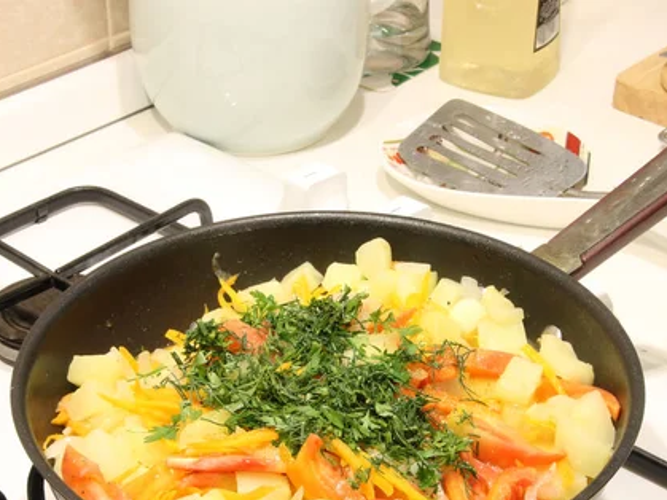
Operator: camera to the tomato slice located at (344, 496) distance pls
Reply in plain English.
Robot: 71.7cm from the camera.
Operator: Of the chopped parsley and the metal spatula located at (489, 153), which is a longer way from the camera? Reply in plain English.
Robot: It would be the metal spatula.
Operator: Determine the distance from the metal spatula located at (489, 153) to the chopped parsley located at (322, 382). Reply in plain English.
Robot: About 32.2cm, straight-line.
